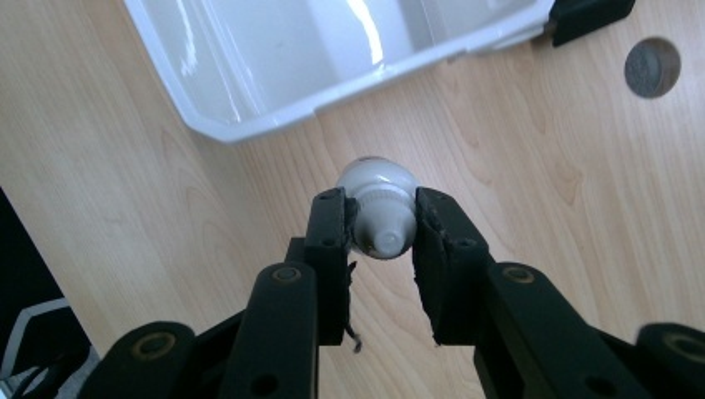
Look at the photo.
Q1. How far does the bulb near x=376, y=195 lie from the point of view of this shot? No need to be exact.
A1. Close to 0.11 meters.

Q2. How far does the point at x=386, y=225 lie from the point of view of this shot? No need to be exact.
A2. Close to 0.09 meters.

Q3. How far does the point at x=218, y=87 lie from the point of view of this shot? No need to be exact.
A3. Close to 0.27 meters.

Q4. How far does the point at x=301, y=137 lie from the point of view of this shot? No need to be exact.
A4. Close to 0.28 meters.

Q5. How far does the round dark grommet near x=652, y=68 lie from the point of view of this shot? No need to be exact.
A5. Close to 0.30 meters.

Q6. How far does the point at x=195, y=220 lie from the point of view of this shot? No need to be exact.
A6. Close to 0.28 meters.

